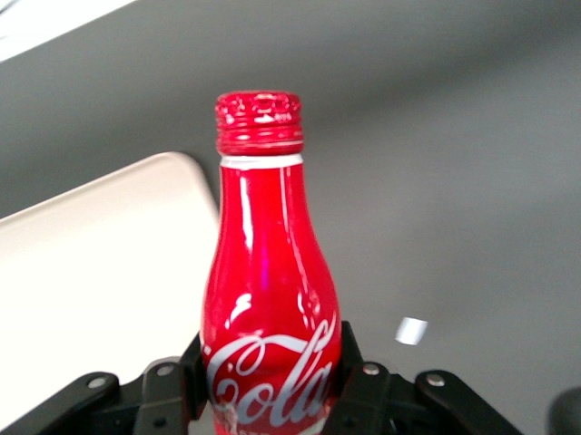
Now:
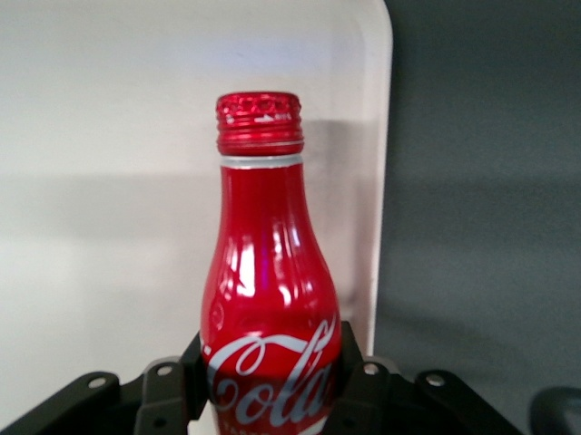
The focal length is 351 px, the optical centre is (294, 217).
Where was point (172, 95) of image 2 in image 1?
[118, 220]
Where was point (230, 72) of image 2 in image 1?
[137, 203]
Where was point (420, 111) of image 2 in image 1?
[215, 188]
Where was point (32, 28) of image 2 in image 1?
[54, 217]
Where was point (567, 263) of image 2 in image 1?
hidden
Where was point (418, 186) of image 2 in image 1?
hidden
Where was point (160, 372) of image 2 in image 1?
on the gripper
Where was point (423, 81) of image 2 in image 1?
[210, 176]
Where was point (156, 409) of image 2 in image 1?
on the gripper
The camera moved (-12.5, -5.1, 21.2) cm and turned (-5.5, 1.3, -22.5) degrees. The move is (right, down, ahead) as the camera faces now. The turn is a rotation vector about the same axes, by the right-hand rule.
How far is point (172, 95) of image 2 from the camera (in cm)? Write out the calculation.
Same point in image 1: (118, 220)
Lens distortion: small
Corrected for the turn = (118, 220) rotated by (5.5, -1.3, 22.5) degrees = (125, 116)
Disparity in x = 125 - 172 = -47 px
Pixels from centre = 125 - 294 = -169 px
Depth = (focal length * move right - pixels from centre * move ahead) / disparity = (351 * (-12.5) - (-169) * 21.2) / (-47) = (-4387.5 - (-3582.8)) / (-47) = -804.7 / (-47) = 17.1 cm
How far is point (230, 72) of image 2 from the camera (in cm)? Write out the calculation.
Same point in image 1: (137, 203)
Lens distortion: small
Corrected for the turn = (137, 203) rotated by (5.5, -1.3, 22.5) degrees = (149, 107)
Disparity in x = 149 - 230 = -81 px
Pixels from centre = 149 - 294 = -145 px
Depth = (focal length * move right - pixels from centre * move ahead) / disparity = (351 * (-12.5) - (-145) * 21.2) / (-81) = (-4387.5 - (-3074)) / (-81) = -1313.5 / (-81) = 16.2 cm
